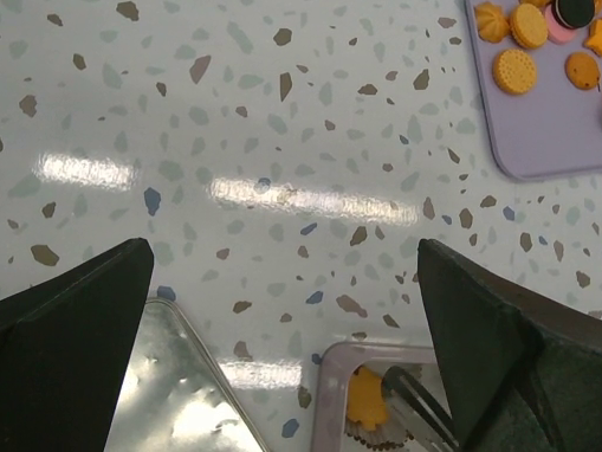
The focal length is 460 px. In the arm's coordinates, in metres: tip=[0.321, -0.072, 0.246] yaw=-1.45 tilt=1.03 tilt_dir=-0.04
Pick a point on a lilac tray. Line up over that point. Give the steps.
Lilac tray: pixel (538, 156)
Going straight down, the gripper lands at: (219, 249)
Error right in the picture: about 0.317 m
Error up in the picture: about 0.092 m
Picture right, in the arm's axes = (cos(yaw), sin(yaw)) = (cos(-1.45), sin(-1.45)) = (0.121, -0.993)
Picture up, in the arm's axes = (-sin(yaw), cos(yaw)) = (0.993, 0.121)
Move = error right * picture right + error up * picture up = 0.317 * (0.121, -0.993) + 0.092 * (0.993, 0.121) = (0.130, -0.304) m
New position = tip + move = (0.321, -0.072) + (0.130, -0.304) = (0.451, -0.376) m
Length of the move = sqrt(0.130^2 + (-0.304)^2) = 0.331 m
Lined up already (within 0.02 m)? 0.331 >= 0.02, so no
